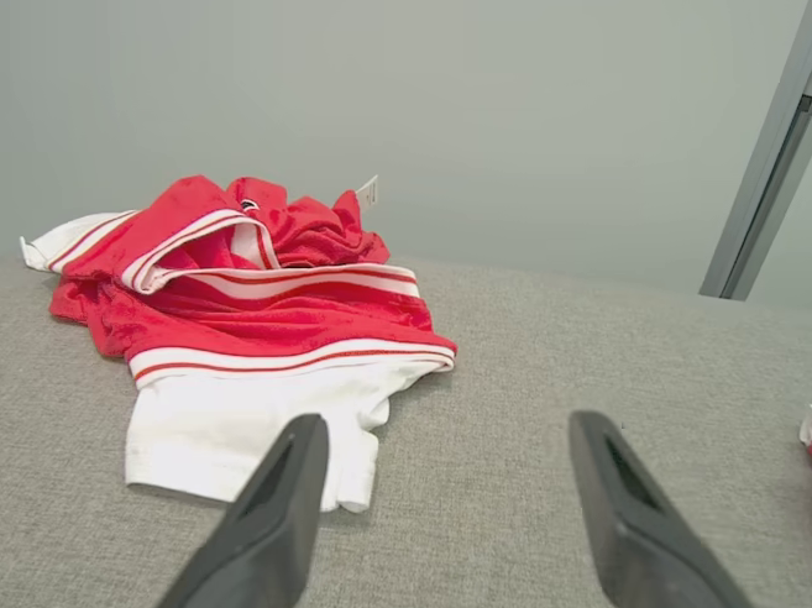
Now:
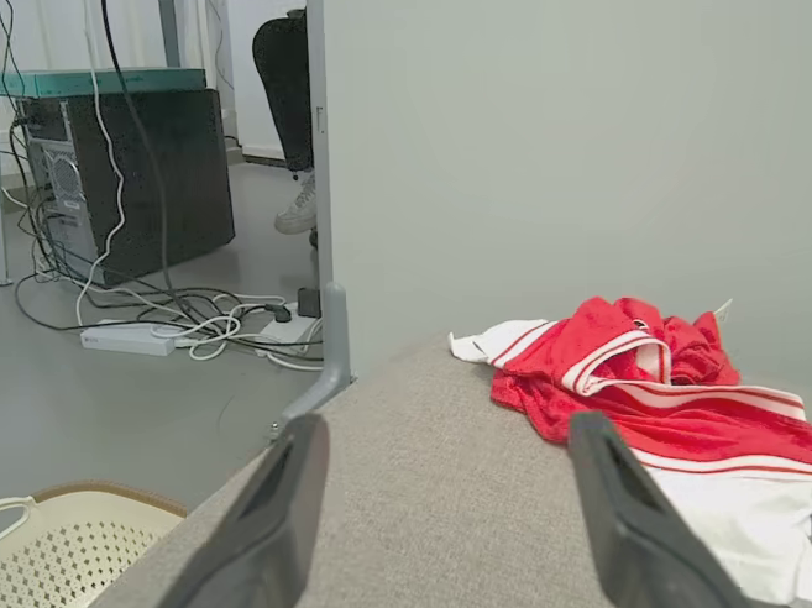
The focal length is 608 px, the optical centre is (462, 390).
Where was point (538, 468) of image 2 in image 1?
[79, 394]
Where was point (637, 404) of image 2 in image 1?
[224, 298]
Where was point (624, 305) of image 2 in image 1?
[239, 185]
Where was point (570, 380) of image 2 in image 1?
[129, 276]
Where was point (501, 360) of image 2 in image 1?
[61, 262]
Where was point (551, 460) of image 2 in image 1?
[103, 381]
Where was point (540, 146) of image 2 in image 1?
[170, 6]
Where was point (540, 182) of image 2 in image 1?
[179, 52]
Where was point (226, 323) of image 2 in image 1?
out of view
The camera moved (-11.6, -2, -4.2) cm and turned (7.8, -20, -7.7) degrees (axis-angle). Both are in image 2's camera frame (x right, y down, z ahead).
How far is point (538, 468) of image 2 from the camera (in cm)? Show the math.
In image 1: (79, 394)
Lens distortion: small
Without the rotation = (79, 394) rotated by (-7.8, 20, 7.7) degrees = (326, 440)
Shift in x = 326 − 538 = -212 px
Pixels from centre = 326 − 462 = -136 px
Depth = (focal length × move right − pixels from centre × move ahead) ÷ shift = (608 × (-11.6) − (-136) × (-4.2)) ÷ (-212) = (-7052.8 − 571.2) ÷ (-212) = -7624 ÷ (-212) = 36.0 cm
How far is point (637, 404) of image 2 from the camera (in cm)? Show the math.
In image 1: (224, 298)
Lens distortion: small
Without the rotation = (224, 298) rotated by (-7.8, 20, 7.7) degrees = (456, 370)
Shift in x = 456 − 637 = -181 px
Pixels from centre = 456 − 462 = -6 px
Depth = (focal length × move right − pixels from centre × move ahead) ÷ shift = (608 × (-11.6) − (-6) × (-4.2)) ÷ (-181) = (-7052.8 − 25.2) ÷ (-181) = -7078 ÷ (-181) = 39.1 cm
